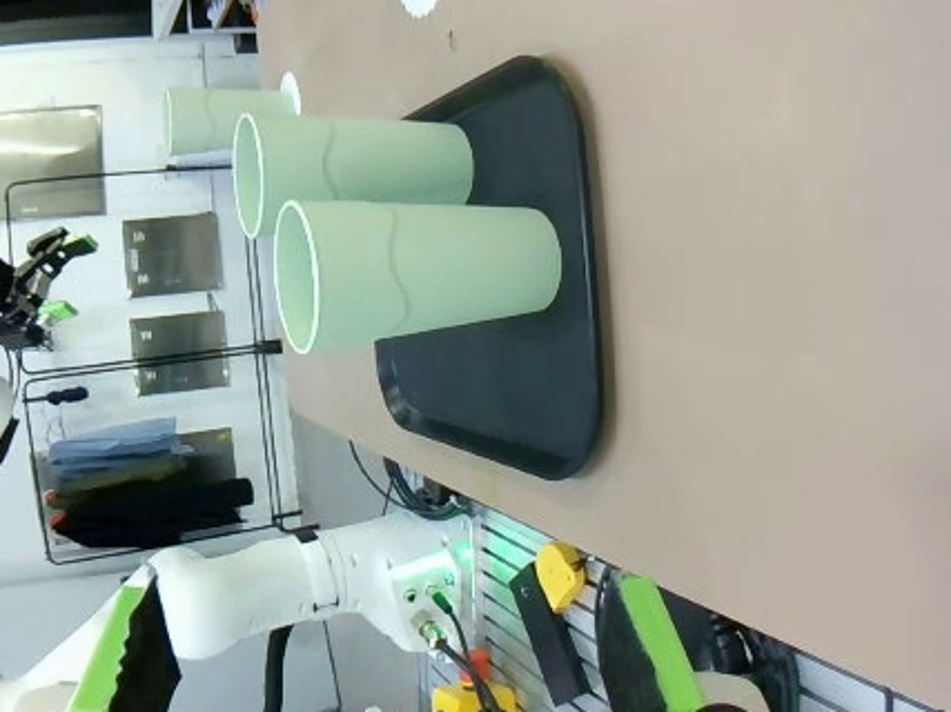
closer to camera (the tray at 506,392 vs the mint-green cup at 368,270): mint-green cup
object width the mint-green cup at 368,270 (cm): 7.2
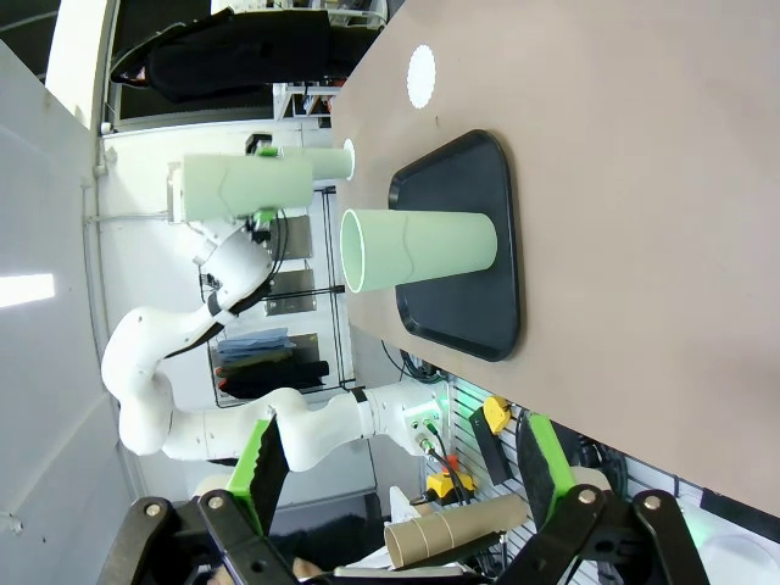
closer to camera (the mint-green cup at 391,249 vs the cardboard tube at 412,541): mint-green cup
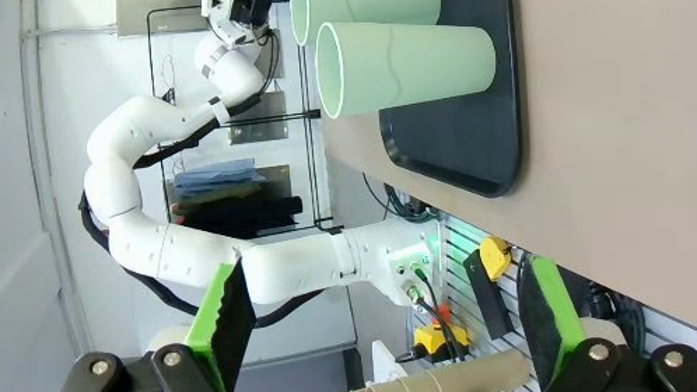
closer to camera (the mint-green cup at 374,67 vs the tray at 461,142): mint-green cup
